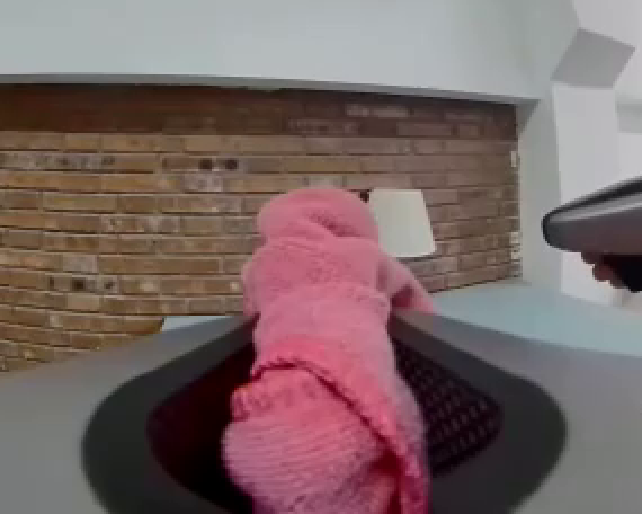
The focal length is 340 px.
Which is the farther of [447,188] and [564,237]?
[447,188]

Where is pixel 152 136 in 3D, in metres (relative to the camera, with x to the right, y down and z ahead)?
(-0.463, -0.307, 0.812)

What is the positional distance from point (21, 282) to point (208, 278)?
55.1 centimetres

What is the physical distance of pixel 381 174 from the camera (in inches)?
40.12

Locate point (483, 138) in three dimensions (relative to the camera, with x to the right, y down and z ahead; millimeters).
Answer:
(589, -393, 1102)

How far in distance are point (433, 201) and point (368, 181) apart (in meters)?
0.245

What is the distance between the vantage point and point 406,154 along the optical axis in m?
1.028

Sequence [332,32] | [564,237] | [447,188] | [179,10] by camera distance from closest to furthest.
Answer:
1. [564,237]
2. [179,10]
3. [332,32]
4. [447,188]

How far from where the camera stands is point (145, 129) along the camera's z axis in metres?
0.802

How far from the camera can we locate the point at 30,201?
758 mm

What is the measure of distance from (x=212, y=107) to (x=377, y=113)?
1.647ft

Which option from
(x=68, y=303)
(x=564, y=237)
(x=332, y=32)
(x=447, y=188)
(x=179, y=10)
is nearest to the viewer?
(x=564, y=237)

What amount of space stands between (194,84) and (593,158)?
1.401m

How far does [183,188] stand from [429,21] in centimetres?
87.6

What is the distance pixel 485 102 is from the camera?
1.075 metres

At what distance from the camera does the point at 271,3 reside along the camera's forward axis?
27.37 inches

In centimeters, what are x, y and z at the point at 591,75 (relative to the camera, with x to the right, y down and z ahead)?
(102.0, -58.4, 94.3)

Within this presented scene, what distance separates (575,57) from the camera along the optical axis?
85.9cm

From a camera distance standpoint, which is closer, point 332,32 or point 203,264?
point 332,32

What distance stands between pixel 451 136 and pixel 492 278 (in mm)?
543

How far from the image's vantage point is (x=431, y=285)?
1146 millimetres

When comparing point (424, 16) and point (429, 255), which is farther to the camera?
point (429, 255)

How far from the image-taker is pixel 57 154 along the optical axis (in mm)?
749
